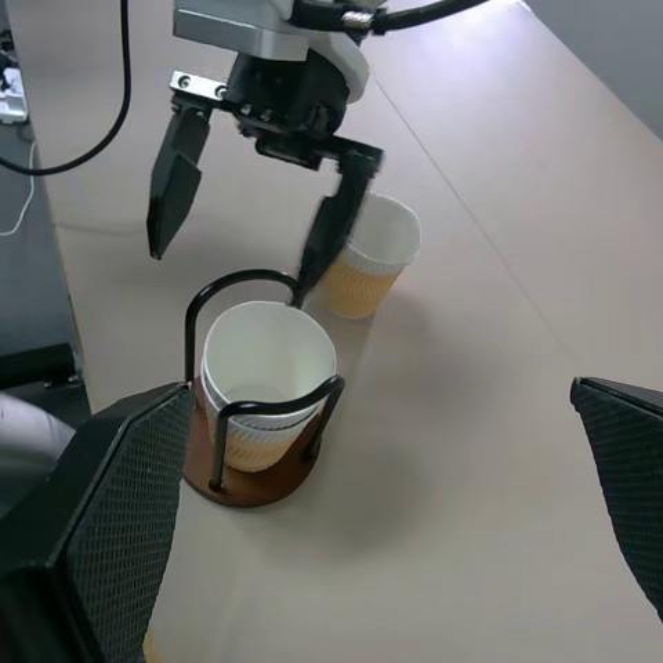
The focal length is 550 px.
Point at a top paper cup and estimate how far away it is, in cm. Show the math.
Pixel: (268, 352)
Edges: (204, 357), (333, 345)
Size in the image = √((333 - 204)² + (357 - 345)²) = 130 px
True size ≈ 7.1 cm
Distance = focal length × true size / size in the image = 550 × 7.1 / 130 = 30.0 cm
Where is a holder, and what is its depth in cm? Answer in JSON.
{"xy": [223, 484], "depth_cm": 34.6}
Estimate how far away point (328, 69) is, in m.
0.241
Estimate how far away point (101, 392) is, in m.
0.367
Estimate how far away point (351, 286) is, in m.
0.421
